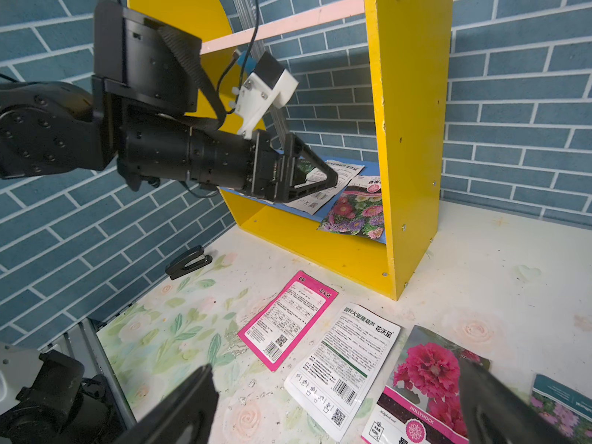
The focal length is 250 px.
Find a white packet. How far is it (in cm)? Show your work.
Pixel: (330, 381)
Edge pixels: (311, 352), (371, 385)
Size in the image = sqrt((371 - 311)^2 + (385 - 352)^2) = 68 px
Physical size: about 10.5 cm
Distance from the camera = focal length * physical size / size in the image = 250 * 10.5 / 68 = 38.6 cm
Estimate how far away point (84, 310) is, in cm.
59.5
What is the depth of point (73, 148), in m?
0.20
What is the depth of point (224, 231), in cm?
82.3
